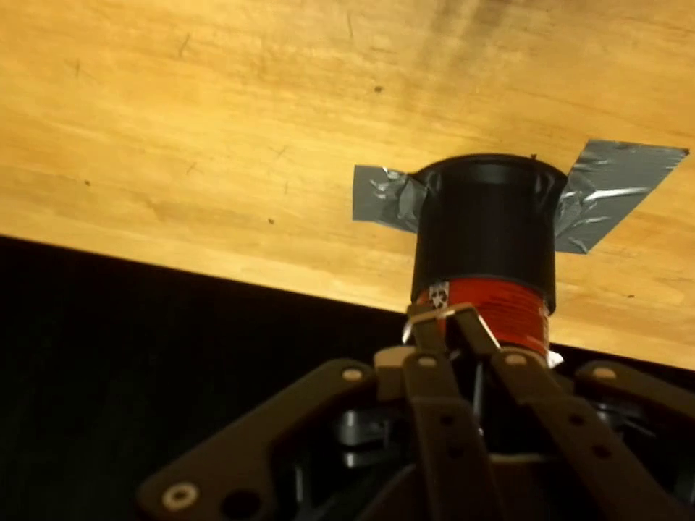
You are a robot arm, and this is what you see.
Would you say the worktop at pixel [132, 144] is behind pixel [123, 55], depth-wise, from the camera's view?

yes

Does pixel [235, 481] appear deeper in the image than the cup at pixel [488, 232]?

no

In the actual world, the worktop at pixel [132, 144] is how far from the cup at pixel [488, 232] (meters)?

0.221m

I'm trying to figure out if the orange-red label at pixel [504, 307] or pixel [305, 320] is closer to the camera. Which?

the orange-red label at pixel [504, 307]

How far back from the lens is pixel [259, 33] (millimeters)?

234mm

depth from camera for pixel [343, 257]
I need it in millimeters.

446mm

